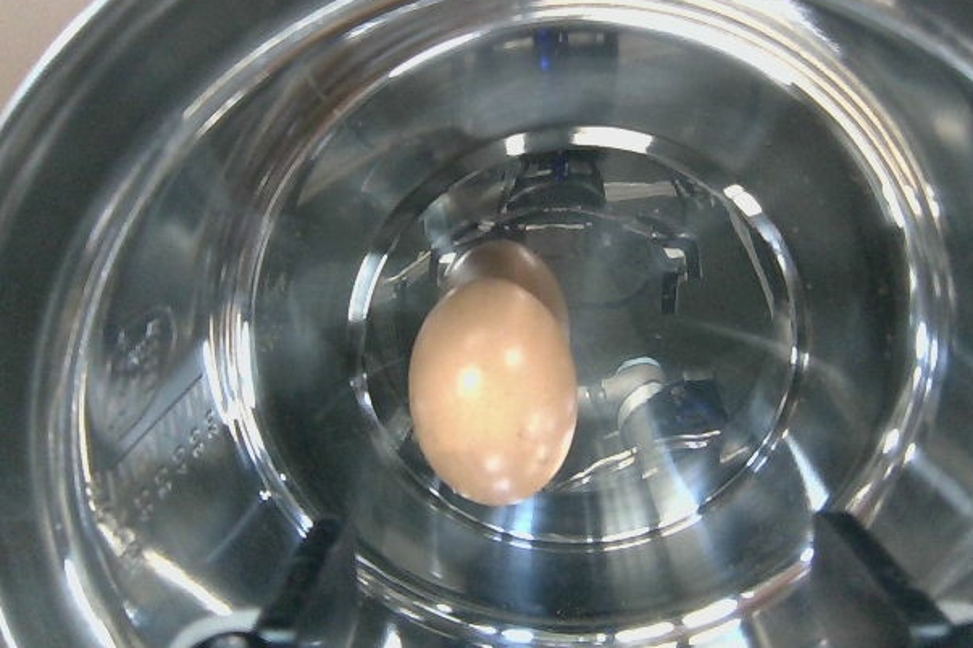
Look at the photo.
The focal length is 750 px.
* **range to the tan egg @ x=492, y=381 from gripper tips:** 4cm
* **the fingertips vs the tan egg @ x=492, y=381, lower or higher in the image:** lower
